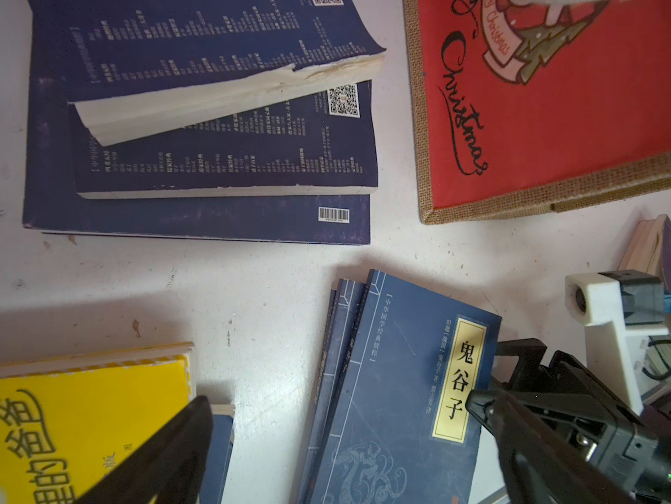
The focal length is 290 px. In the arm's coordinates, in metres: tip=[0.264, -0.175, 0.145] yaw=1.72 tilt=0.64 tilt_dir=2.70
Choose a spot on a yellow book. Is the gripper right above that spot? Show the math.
Yellow book: at (50, 419)
Spot straight below the gripper: (282, 331)
Gap right in the image ≈ -0.118 m
Gap up in the image ≈ -0.024 m
Image right, in the arm's axes = (cos(yaw), sin(yaw)) = (cos(1.72), sin(1.72)) = (-0.149, 0.989)
Image up, in the arm's axes = (-sin(yaw), cos(yaw)) = (-0.989, -0.149)
Move = gap right × image right + gap up × image up = -0.118 × (-0.149, 0.989) + (-0.024) × (-0.989, -0.149) = (0.041, -0.113) m
Target = tip + move = (0.264, -0.175) + (0.041, -0.113) = (0.305, -0.288) m
Distance to move = √(0.041² + (-0.113)²) = 0.120 m
Lined up (within 0.02 m)? 0.120 ≥ 0.02, so no
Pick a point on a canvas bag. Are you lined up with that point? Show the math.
Canvas bag: at (579, 110)
Spot straight below the gripper: (282, 331)
Gap right in the image ≈ 0.144 m
Gap up in the image ≈ 0.127 m
Image right, in the arm's axes = (cos(yaw), sin(yaw)) = (cos(1.72), sin(1.72)) = (-0.149, 0.989)
Image up, in the arm's axes = (-sin(yaw), cos(yaw)) = (-0.989, -0.149)
Move = gap right × image right + gap up × image up = 0.144 × (-0.149, 0.989) + 0.127 × (-0.989, -0.149) = (-0.147, 0.123) m
Target = tip + move = (0.264, -0.175) + (-0.147, 0.123) = (0.117, -0.052) m
Distance to move = √((-0.147)² + 0.123²) = 0.192 m
Lined up (within 0.02 m)? 0.192 ≥ 0.02, so no
